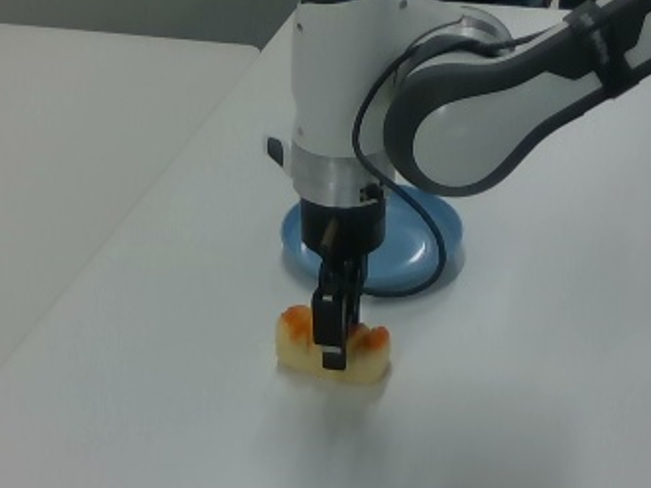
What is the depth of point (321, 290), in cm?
105.9
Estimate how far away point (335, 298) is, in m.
1.013
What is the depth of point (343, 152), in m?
0.955
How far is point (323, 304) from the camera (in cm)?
101.5
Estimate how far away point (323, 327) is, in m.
1.033
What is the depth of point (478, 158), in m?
0.846
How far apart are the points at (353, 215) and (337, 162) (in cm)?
5.7
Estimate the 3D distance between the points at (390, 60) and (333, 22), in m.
0.057
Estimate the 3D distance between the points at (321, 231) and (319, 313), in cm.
7.1
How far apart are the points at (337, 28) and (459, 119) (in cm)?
12.8
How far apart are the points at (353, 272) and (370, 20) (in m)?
0.238
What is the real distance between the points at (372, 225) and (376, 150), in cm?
7.3
